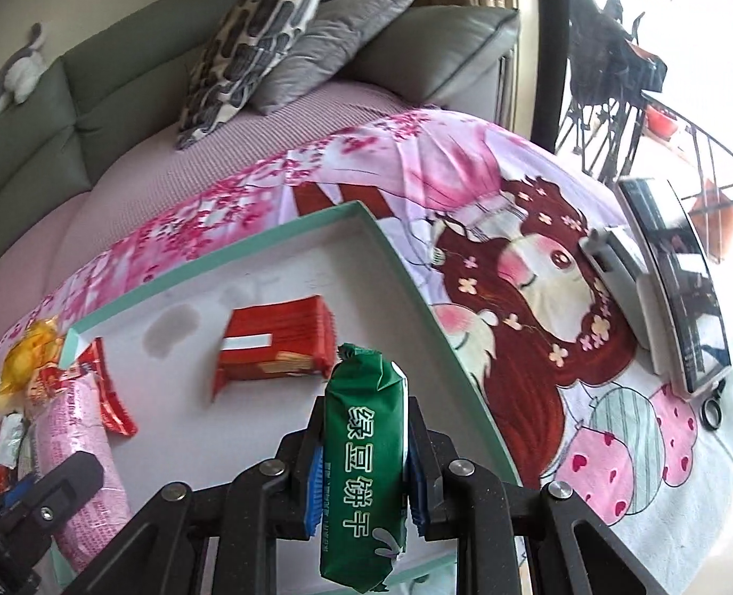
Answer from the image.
- camera depth of the pink cartoon cloth at [516, 273] (centimetres): 21
- closer one (the point at [448, 556], the green snack packet at [365, 455]): green snack packet at [365, 455]
- the point at [393, 545] depth (centimetres): 7
- the point at [589, 443] depth value (centimetres): 13
- estimated 3D distance, the pink cartoon cloth at [516, 273] to the green snack packet at [365, 455] (centimetres): 18
- the point at [382, 142]-the point at [160, 400] closer to camera: point at [160, 400]
- farther object (the point at [489, 97] | the point at [372, 374]): point at [489, 97]
